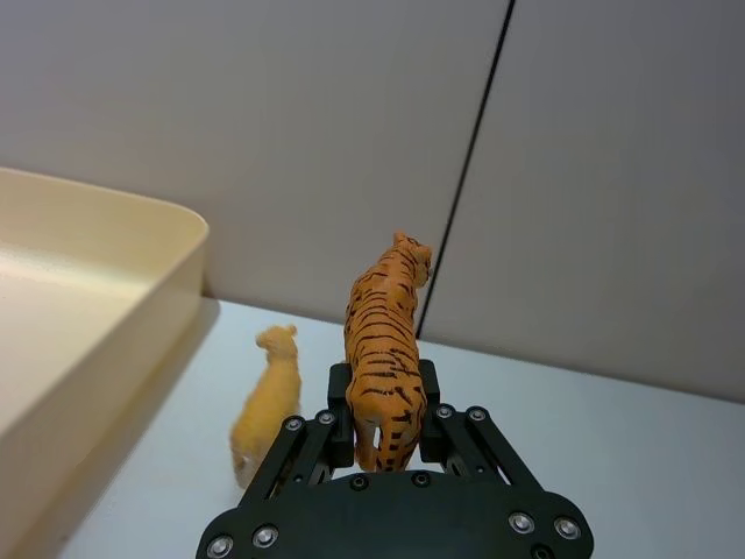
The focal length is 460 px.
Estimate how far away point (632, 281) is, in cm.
37.1
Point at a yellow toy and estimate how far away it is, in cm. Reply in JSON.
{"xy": [269, 402], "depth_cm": 24.4}
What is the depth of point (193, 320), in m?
0.37
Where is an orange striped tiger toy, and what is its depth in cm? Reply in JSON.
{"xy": [390, 327], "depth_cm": 16.5}
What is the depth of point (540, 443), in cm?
33.5
